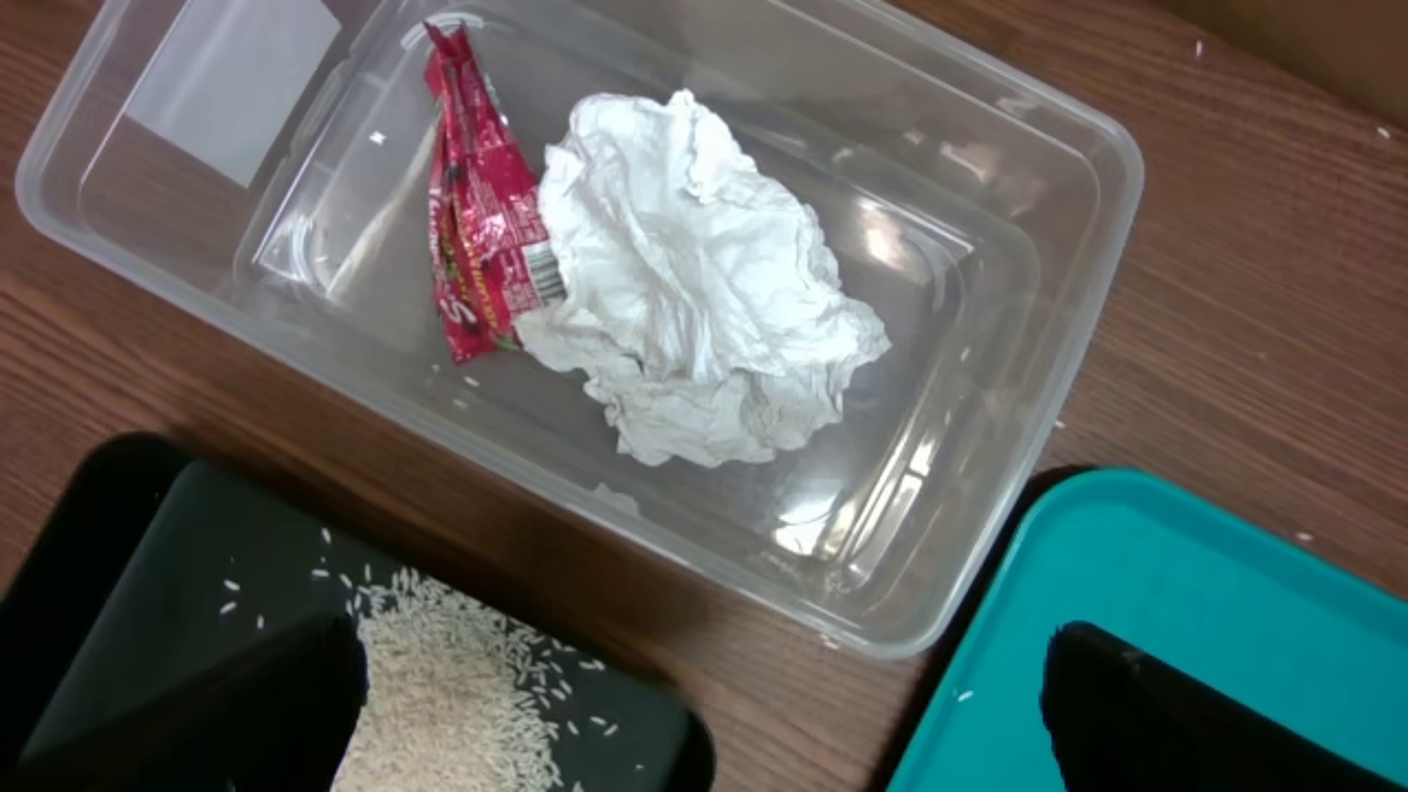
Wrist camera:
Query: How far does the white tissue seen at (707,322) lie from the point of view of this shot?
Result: 0.287 m
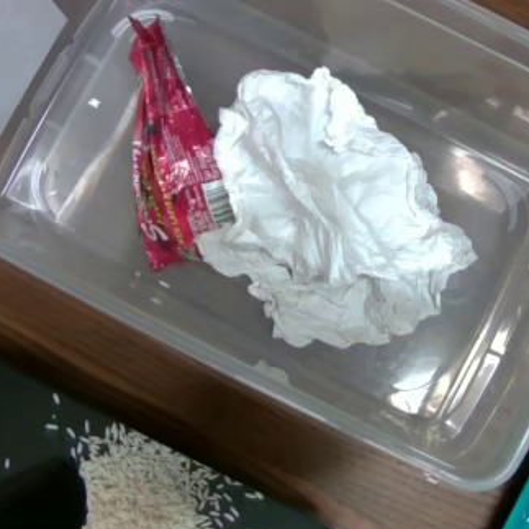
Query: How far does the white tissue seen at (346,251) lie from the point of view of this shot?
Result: 0.287 m
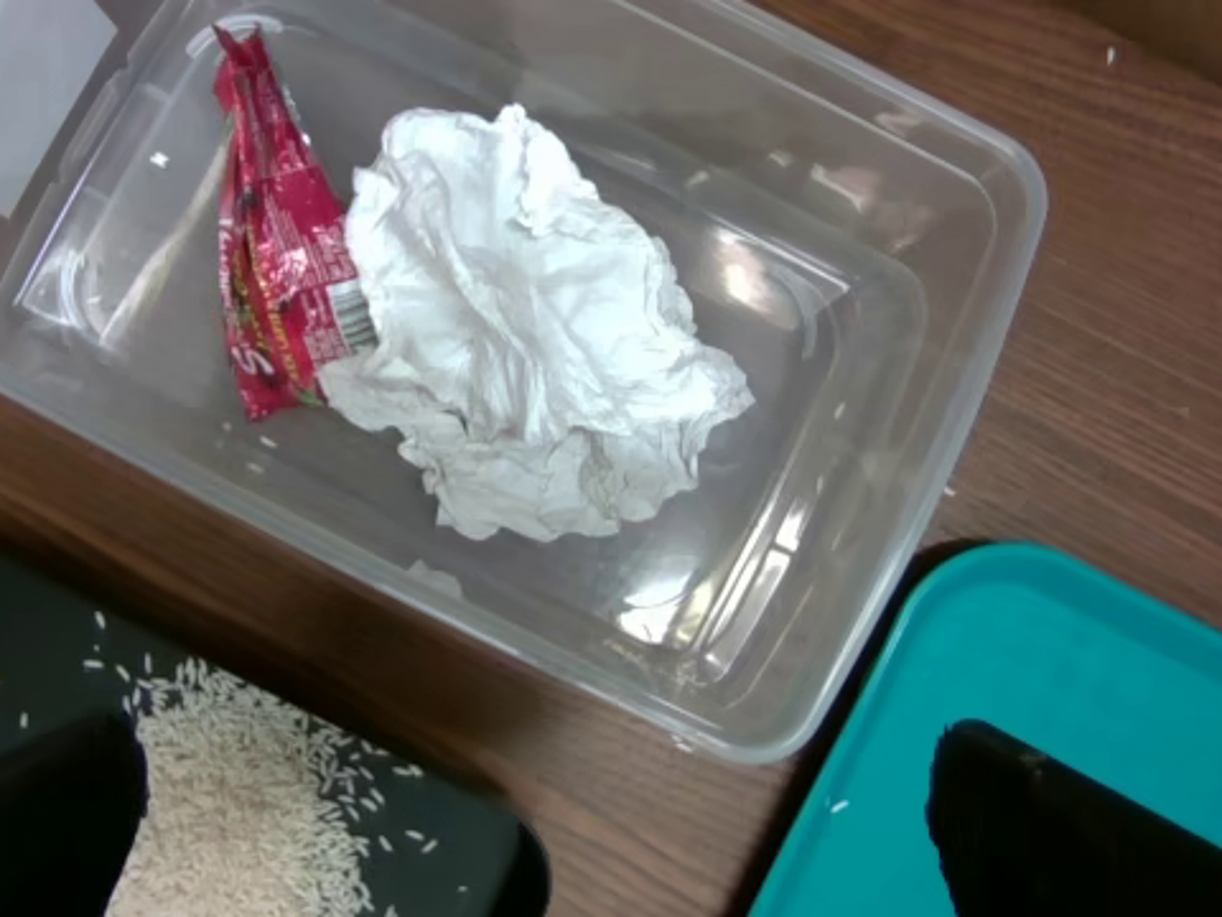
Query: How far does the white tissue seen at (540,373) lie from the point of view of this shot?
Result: 0.287 m
